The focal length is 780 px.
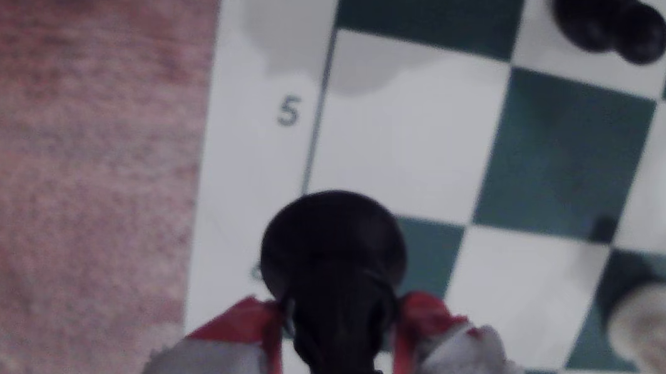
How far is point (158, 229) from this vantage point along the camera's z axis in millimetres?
166

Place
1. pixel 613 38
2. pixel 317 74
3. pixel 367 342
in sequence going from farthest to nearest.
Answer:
pixel 317 74, pixel 613 38, pixel 367 342

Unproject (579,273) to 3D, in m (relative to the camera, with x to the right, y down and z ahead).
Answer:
(0.059, 0.021, 0.177)

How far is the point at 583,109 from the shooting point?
15.9 cm

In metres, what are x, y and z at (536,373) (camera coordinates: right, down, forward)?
(0.053, 0.049, 0.189)

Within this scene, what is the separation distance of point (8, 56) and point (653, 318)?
16.0 cm

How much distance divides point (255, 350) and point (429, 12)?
0.081 meters

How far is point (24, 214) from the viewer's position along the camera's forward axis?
163 mm

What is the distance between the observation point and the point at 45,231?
165 millimetres

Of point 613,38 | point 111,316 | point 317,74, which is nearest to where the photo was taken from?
point 613,38

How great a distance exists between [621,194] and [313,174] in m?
0.071

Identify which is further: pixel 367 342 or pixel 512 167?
pixel 512 167

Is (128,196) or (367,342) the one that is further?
(128,196)

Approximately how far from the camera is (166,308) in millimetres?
175

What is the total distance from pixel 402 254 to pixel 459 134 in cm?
5.1

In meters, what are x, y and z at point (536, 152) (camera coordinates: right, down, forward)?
(0.044, -0.007, 0.163)

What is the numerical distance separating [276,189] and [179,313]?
0.130 feet

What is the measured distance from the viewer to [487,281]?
17.6cm

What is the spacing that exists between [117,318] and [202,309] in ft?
0.070

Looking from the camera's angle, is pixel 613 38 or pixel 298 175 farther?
pixel 298 175

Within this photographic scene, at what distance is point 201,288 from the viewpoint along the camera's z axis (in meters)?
0.172

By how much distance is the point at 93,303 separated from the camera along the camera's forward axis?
17.4 cm

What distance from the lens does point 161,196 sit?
16.3 centimetres
